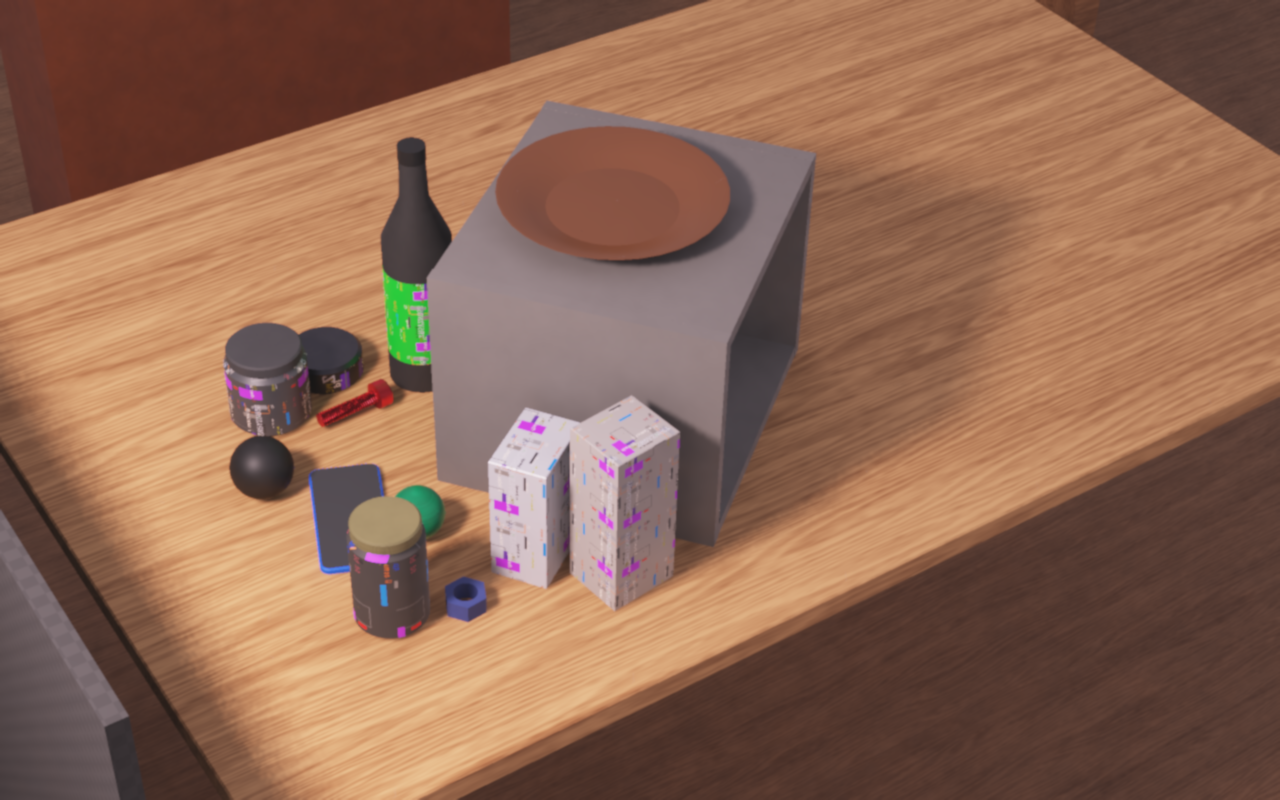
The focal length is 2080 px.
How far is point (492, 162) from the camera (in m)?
2.65
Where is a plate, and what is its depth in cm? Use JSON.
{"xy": [612, 193], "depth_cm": 213.3}
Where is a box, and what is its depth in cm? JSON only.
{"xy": [623, 501], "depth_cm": 196.5}
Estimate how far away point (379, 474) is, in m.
2.19
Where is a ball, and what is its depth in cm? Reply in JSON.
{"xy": [261, 467], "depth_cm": 212.1}
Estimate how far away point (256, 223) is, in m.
2.54
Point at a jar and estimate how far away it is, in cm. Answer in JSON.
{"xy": [388, 567], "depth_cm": 195.0}
